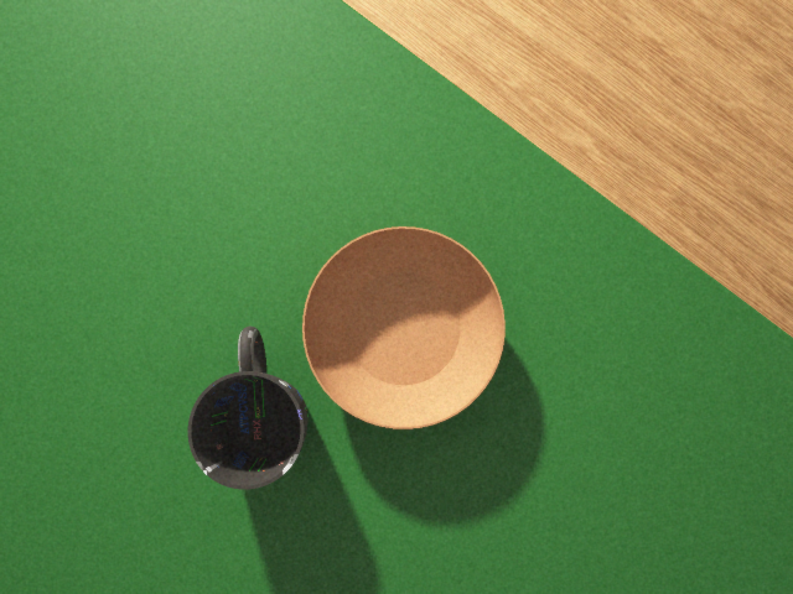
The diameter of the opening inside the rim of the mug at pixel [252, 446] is 0.07 m.
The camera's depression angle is 85°.
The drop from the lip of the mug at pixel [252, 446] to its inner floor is 0.05 m.
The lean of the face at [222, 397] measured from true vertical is 7°.
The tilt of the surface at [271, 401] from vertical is 90°.
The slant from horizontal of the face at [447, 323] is 0°.
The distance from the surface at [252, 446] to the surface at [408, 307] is 0.15 m.
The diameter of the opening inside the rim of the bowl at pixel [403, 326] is 0.13 m.
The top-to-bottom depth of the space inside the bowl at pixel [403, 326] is 0.03 m.
